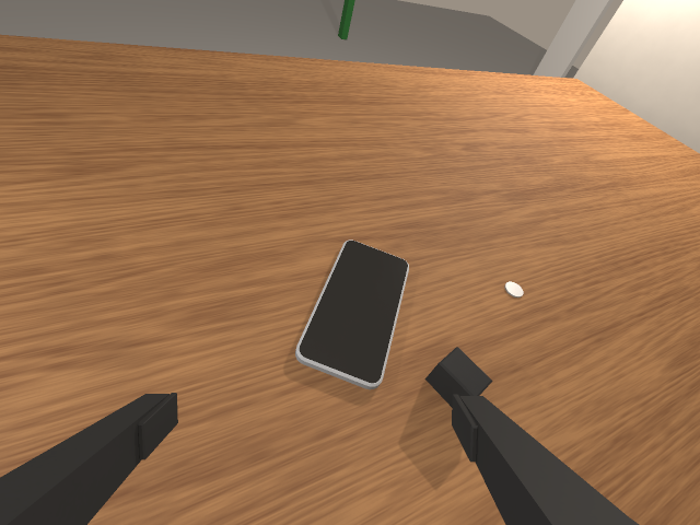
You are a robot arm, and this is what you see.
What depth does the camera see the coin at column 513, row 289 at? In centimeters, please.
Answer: Looks like 38.3 cm.
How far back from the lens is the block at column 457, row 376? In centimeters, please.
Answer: Roughly 26.5 cm.
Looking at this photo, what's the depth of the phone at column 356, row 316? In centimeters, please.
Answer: About 30.5 cm from the camera.
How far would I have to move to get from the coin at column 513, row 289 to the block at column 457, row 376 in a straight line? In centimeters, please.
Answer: Looks like 15.9 cm.
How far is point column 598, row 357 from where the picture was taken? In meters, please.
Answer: 0.350 m, roughly.
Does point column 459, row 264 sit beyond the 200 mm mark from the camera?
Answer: Yes
